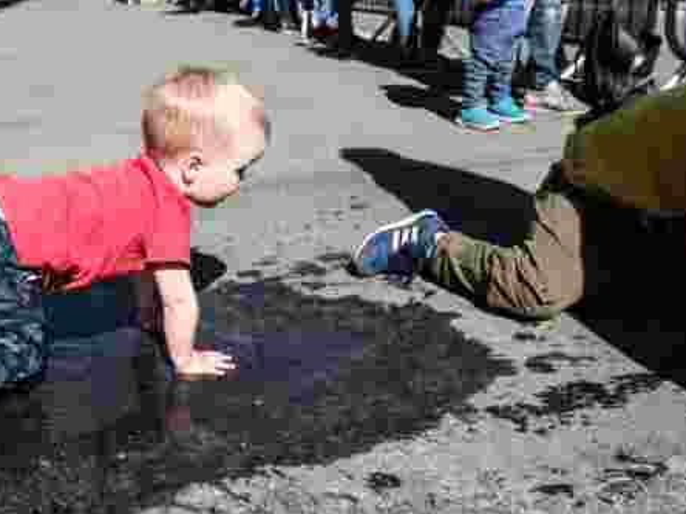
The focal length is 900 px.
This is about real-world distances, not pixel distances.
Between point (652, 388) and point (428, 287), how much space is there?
78 cm

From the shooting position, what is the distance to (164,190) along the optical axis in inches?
83.0

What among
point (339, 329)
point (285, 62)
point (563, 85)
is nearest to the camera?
point (339, 329)

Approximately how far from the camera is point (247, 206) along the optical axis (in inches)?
139

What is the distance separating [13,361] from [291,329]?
763mm

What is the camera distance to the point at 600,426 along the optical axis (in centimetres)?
201

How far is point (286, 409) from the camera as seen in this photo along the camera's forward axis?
2.01 meters

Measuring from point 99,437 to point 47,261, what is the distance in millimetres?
448

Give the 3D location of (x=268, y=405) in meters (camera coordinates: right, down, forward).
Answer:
(-0.17, 0.33, 2.03)

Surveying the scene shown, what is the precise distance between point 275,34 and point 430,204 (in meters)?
7.79

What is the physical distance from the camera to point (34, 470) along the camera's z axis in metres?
1.71

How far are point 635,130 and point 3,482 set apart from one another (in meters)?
1.83

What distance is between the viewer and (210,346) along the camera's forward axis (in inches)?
90.8

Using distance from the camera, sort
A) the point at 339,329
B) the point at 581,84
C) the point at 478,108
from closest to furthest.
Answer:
the point at 339,329 → the point at 581,84 → the point at 478,108

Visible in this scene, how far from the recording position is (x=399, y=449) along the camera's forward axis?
186 centimetres

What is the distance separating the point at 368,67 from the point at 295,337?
5729 millimetres

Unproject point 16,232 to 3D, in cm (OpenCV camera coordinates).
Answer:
(-75, -6, 199)

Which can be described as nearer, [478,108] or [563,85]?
[478,108]

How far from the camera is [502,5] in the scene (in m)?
4.91

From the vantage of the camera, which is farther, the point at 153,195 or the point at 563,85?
the point at 563,85

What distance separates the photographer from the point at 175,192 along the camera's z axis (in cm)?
213

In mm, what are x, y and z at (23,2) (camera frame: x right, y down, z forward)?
(-7873, -6311, 21124)

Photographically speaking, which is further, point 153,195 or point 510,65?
point 510,65
